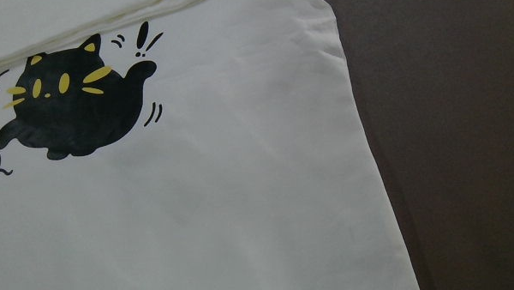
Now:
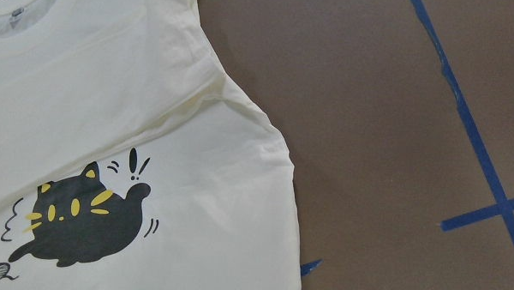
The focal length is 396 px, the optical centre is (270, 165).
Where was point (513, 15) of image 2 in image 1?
out of view
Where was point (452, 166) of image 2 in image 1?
out of view
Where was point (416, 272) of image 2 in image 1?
out of view
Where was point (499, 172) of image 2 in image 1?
out of view
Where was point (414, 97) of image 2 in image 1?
out of view
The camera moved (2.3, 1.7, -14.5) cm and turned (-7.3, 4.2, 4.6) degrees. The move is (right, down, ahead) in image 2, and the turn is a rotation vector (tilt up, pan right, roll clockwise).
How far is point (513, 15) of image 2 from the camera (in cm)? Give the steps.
Match in image 1: out of view, so can't triangulate
Estimated depth ≈ 39.0 cm
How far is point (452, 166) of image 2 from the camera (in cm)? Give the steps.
Match in image 1: out of view, so can't triangulate
Estimated depth ≈ 38.0 cm
